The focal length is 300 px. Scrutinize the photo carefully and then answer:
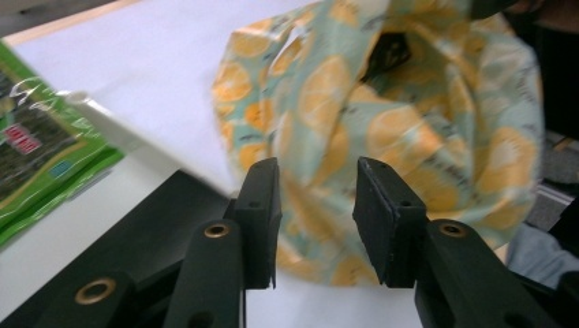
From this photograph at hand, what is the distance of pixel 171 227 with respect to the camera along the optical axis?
0.211m

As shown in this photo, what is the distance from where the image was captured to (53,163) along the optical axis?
210mm

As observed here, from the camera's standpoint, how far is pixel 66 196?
214mm

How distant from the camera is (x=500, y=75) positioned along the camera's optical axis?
230 millimetres

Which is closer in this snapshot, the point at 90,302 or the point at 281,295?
the point at 90,302

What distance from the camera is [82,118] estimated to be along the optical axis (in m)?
0.226

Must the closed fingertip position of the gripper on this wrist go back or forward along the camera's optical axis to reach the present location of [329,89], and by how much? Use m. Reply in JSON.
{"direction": "forward", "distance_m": 0.061}

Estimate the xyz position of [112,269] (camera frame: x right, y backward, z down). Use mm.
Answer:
(-115, -191, 68)

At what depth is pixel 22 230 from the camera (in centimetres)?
19.6

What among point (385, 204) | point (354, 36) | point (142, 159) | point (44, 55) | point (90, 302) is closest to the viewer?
point (90, 302)

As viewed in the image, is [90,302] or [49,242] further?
[49,242]

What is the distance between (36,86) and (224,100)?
0.143 metres

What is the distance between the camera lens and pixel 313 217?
17.9cm

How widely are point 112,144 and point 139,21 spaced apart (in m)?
0.232

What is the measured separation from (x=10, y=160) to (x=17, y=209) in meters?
0.034

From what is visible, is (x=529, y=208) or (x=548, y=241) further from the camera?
(x=548, y=241)

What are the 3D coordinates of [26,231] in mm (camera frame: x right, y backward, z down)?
(-177, -197, 45)

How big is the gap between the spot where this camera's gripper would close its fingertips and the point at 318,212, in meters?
0.065

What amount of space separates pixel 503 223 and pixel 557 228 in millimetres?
428

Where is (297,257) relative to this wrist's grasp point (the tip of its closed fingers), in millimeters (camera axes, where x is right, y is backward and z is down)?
(-5, -76, 52)

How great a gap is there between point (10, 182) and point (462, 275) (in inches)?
10.15

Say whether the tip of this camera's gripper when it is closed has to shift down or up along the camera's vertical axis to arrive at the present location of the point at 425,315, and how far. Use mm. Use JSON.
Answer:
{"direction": "down", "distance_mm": 28}

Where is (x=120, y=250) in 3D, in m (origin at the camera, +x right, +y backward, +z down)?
(-0.113, -0.197, 0.058)

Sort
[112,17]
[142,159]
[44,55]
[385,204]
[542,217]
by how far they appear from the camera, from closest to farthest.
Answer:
1. [385,204]
2. [142,159]
3. [44,55]
4. [112,17]
5. [542,217]

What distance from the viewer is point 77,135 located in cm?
22.2

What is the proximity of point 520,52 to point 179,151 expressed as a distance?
0.290 m

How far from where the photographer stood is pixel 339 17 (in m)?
0.182
